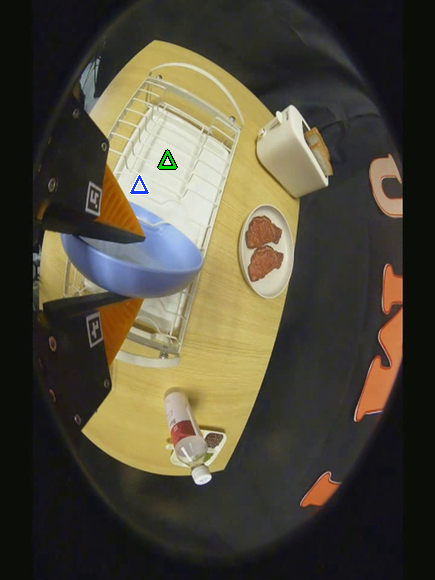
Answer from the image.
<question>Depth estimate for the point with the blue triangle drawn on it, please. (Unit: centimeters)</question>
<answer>26.2</answer>
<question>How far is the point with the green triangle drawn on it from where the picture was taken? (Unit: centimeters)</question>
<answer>27.7</answer>
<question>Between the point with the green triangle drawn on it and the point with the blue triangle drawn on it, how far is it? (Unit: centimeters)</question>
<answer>7.4</answer>
